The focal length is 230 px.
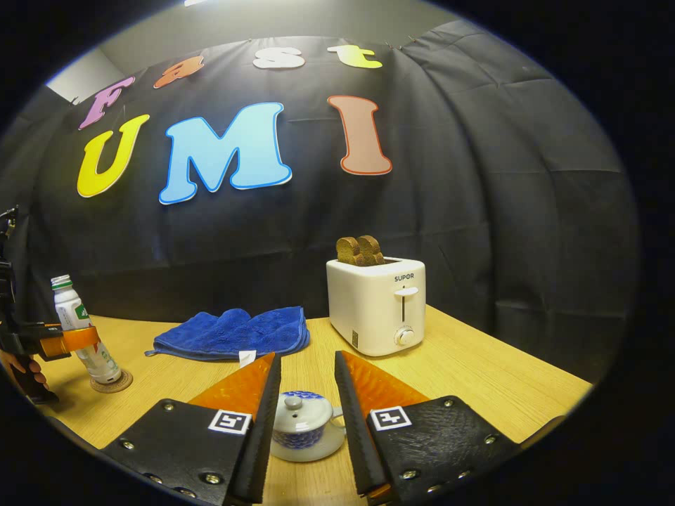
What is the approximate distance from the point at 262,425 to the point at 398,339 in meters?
0.30

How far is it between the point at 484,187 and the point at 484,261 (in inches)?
8.43

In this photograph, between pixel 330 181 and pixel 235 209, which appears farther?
pixel 330 181

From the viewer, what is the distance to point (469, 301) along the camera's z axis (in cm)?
52.0

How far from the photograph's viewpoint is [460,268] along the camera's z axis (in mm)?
542

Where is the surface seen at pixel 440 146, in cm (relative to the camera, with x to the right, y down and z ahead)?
(31.9, -35.2, 54.2)

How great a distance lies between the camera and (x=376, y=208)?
567 mm

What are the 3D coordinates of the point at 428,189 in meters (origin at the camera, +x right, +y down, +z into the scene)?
(0.264, -0.203, 0.578)

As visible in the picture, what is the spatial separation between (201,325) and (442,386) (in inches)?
18.95

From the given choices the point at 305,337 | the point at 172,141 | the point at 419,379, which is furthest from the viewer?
the point at 172,141

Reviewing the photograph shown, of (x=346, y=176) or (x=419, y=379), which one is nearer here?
(x=419, y=379)

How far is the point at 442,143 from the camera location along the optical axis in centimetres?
53.7

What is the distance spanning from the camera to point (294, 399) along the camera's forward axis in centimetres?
14.1

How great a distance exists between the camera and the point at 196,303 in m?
0.48

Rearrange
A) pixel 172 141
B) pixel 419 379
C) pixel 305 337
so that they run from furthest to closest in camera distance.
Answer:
pixel 172 141
pixel 305 337
pixel 419 379

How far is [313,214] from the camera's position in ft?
1.74

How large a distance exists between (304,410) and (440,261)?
21.71 inches

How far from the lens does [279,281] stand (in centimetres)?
52.2

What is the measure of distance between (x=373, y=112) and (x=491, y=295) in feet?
2.19

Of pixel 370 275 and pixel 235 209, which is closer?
pixel 370 275

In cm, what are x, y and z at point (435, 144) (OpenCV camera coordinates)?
(30.7, -36.3, 54.9)

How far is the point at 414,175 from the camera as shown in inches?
22.96

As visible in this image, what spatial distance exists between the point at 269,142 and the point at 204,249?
355 millimetres
